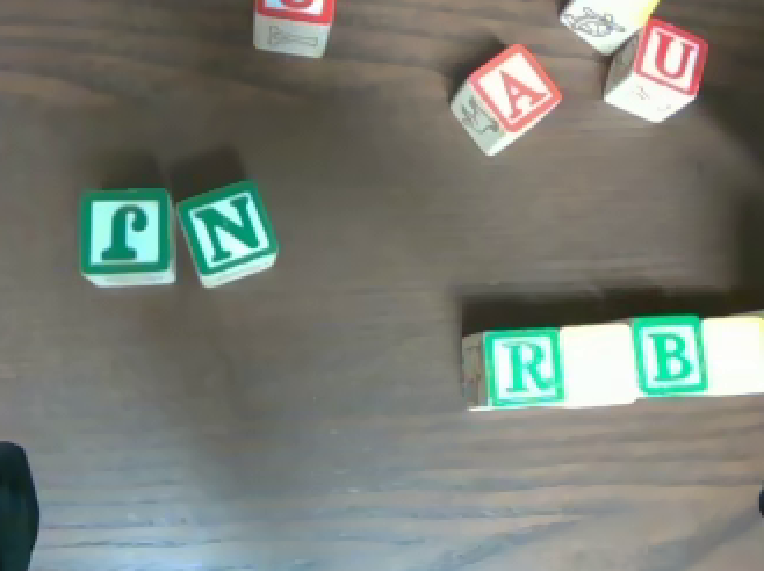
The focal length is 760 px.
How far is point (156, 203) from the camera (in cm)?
26.6
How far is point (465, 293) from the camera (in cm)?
31.2
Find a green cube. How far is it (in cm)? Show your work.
Pixel: (126, 240)
Opposite edges: (79, 240), (172, 235)
Apparent size = √((172 - 79)² + (240 - 235)²) = 93 px
Real size ≈ 3.1 cm
Distance = focal length · real size / apparent size = 760 · 3.1 / 93 = 25.3 cm
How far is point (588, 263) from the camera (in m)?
0.326
